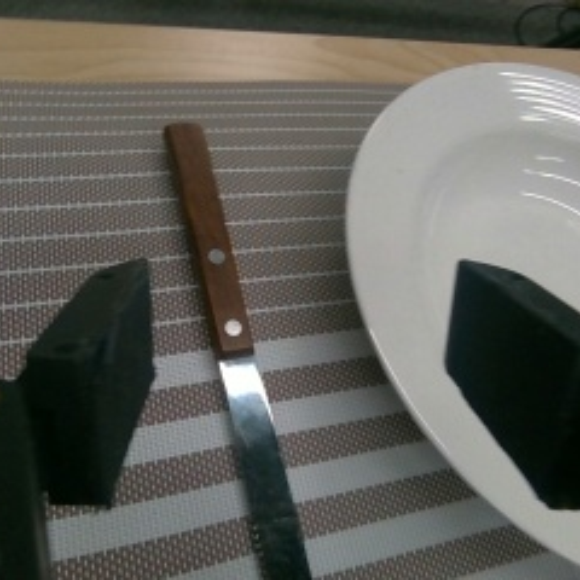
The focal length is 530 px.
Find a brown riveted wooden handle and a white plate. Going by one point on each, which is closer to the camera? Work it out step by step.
Brown riveted wooden handle: at (182, 134), depth ≈ 20.9 cm
White plate: at (525, 175), depth ≈ 23.8 cm
Depths: 20.9 < 23.8
Closer: brown riveted wooden handle
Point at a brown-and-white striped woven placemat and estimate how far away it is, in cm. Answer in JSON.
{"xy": [76, 194], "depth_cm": 20.3}
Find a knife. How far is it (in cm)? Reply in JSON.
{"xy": [279, 547], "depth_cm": 16.4}
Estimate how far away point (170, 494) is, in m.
0.166
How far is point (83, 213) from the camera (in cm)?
20.0
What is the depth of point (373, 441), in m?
0.187
